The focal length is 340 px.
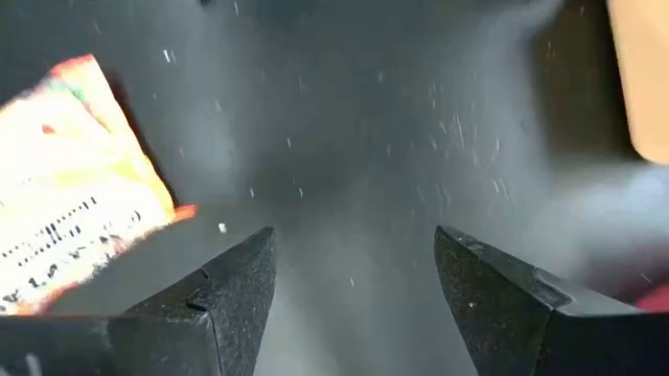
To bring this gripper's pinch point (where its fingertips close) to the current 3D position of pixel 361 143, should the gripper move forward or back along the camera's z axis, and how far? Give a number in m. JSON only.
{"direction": "forward", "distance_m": 0.154}

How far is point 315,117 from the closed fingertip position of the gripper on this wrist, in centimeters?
16.5

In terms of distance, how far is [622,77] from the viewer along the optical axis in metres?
0.296

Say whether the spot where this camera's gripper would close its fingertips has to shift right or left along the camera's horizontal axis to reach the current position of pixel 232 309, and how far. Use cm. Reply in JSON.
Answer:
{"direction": "left", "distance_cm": 3.1}

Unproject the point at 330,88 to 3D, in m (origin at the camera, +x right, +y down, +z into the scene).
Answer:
(-0.001, -0.073, 0.258)

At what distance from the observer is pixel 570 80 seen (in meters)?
0.294

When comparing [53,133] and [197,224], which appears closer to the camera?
[53,133]

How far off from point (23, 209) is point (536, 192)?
36.8cm

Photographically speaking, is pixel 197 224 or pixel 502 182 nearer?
pixel 197 224

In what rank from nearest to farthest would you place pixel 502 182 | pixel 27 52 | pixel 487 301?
1. pixel 487 301
2. pixel 27 52
3. pixel 502 182

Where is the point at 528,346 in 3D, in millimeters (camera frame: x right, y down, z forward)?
(38, 31, 65)

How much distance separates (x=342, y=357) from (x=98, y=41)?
0.289 meters

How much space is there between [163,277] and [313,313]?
113mm

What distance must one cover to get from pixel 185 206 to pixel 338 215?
11.1 cm

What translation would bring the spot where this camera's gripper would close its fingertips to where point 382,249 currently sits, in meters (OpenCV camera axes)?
(0.029, 0.032, 0.161)

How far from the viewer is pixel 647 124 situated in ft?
0.931

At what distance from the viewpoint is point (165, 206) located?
21.1 centimetres

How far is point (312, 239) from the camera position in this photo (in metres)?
0.260

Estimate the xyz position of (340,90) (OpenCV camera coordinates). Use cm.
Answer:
(0.6, -7.2, 25.9)

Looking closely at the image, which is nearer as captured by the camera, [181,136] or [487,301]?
[487,301]

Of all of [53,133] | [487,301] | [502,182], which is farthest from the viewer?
[502,182]

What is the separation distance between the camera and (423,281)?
0.277 m

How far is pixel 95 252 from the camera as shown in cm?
19.7

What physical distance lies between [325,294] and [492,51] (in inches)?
9.42

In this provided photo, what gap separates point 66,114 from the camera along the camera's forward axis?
0.195m

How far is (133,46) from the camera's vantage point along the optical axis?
0.232 m

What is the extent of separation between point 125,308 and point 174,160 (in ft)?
0.361
